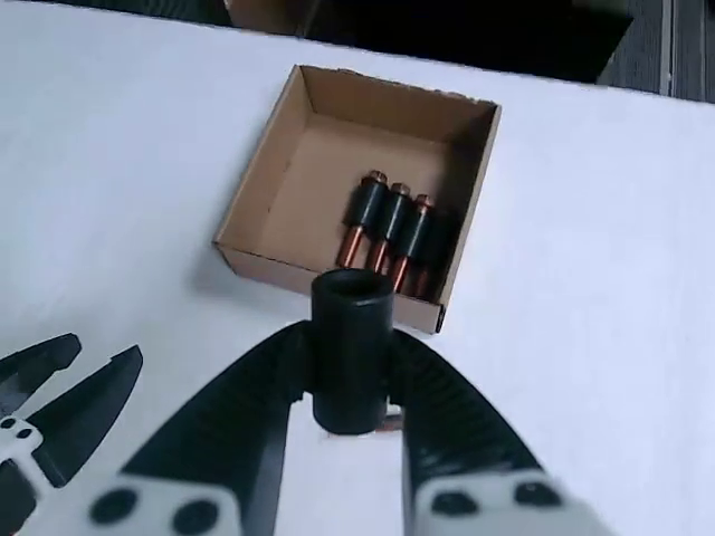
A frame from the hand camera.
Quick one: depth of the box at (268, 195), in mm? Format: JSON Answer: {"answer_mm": 366}
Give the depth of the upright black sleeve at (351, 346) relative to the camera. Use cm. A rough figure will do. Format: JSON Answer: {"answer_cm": 12}
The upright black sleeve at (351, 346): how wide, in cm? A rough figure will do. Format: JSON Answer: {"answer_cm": 2}
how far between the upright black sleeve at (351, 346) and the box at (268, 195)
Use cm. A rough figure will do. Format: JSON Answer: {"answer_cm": 26}
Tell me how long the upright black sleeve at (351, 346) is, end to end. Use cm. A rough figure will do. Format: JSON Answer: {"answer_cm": 4}
